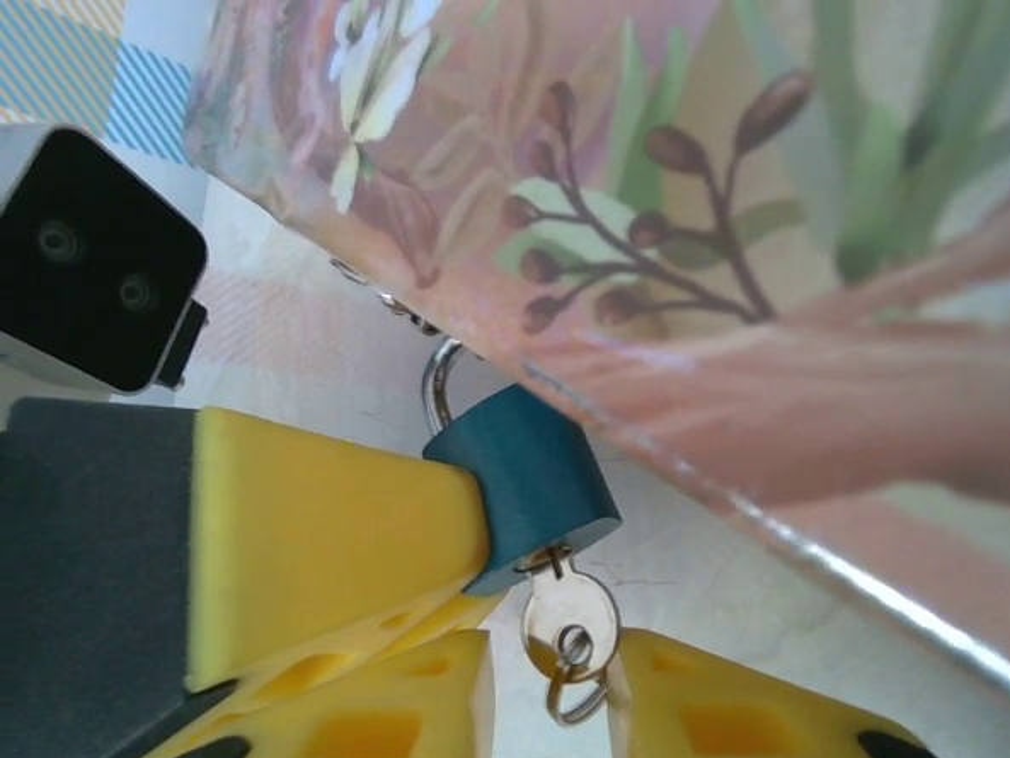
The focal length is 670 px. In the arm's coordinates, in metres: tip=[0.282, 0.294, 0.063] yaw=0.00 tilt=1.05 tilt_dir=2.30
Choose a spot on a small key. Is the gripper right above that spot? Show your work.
Small key: at (569, 617)
Going straight down, the gripper lands at: (547, 663)
Error right in the picture ~ 0.001 m
Error up in the picture ~ 0.006 m
Picture right, in the arm's axes = (cos(yaw), sin(yaw)) = (cos(0.00), sin(0.00)) = (1.000, 0.000)
Picture up, in the arm's axes = (-sin(yaw), cos(yaw)) = (0.000, 1.000)
Move = error right * picture right + error up * picture up = 0.001 * (1.000, 0.000) + 0.006 * (0.000, 1.000) = (0.001, 0.006) m
Goal = tip + move = (0.282, 0.294) + (0.001, 0.006) = (0.283, 0.300) m
Distance to move = sqrt(0.001**2 + 0.006**2) = 0.006 m
Lined up (within 0.02 m)? 0.006 < 0.02, so yes
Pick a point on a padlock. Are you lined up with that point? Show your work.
Padlock: at (532, 460)
Going straight down, the gripper lands at: (547, 663)
Error right in the picture ~ -0.001 m
Error up in the picture ~ 0.028 m
Picture right, in the arm's axes = (cos(yaw), sin(yaw)) = (cos(0.00), sin(0.00)) = (1.000, 0.000)
Picture up, in the arm's axes = (-sin(yaw), cos(yaw)) = (0.000, 1.000)
Move = error right * picture right + error up * picture up = -0.001 * (1.000, 0.000) + 0.028 * (0.000, 1.000) = (-0.001, 0.028) m
Goal = tip + move = (0.282, 0.294) + (-0.001, 0.028) = (0.281, 0.322) m
Distance to move = sqrt((-0.001)**2 + 0.028**2) = 0.028 m
Lined up (within 0.02 m)? 0.028 >= 0.02, so no
